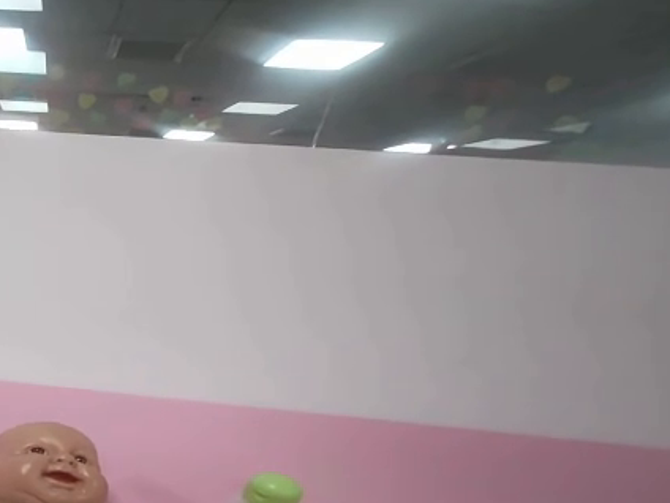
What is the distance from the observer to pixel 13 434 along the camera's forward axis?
350 mm

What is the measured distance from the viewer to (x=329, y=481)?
0.662m

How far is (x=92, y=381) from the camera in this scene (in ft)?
3.625

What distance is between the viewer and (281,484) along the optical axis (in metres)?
0.443

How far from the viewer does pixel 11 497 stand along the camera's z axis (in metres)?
0.291
